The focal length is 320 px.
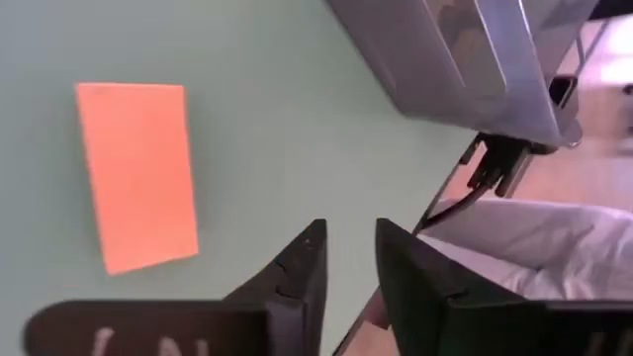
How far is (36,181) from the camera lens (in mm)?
101

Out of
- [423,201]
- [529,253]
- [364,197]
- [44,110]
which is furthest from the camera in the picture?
[529,253]

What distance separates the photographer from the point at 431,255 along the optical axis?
0.08 m

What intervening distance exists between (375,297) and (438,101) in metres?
0.12

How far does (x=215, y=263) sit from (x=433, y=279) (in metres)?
0.10

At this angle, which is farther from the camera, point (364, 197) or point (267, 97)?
point (364, 197)

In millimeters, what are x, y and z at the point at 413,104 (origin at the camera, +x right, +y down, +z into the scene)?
(50, -40, 168)

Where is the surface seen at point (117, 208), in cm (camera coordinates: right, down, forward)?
(-6.3, 0.8, 9.9)

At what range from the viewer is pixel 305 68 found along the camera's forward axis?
146 mm

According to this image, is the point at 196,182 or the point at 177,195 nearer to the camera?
the point at 177,195

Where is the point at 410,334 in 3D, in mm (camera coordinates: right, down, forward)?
(21, 36, 74)

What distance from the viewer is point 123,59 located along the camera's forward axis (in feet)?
0.35

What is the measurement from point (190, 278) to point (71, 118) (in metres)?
0.07

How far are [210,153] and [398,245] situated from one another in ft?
0.28

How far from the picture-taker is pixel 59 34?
97mm

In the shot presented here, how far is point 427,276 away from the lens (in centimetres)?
6.6

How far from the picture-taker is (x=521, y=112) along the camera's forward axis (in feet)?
0.41

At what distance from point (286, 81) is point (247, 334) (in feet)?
0.40

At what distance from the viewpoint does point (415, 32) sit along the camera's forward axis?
0.13 metres

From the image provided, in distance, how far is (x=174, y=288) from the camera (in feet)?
0.43

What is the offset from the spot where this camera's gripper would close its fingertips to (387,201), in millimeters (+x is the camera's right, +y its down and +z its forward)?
(31, -7, 84)

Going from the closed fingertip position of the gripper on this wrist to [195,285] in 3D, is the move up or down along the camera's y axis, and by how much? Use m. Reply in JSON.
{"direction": "down", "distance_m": 0.026}

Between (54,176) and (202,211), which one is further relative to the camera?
(202,211)

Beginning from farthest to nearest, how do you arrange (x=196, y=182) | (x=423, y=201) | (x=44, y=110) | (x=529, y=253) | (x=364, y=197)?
(x=529, y=253) > (x=423, y=201) > (x=364, y=197) > (x=196, y=182) > (x=44, y=110)

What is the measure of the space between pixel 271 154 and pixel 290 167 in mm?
12

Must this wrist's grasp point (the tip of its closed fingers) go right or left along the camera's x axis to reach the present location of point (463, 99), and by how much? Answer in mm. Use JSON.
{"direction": "right", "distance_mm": 53}

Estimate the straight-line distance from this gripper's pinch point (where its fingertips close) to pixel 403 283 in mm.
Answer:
34
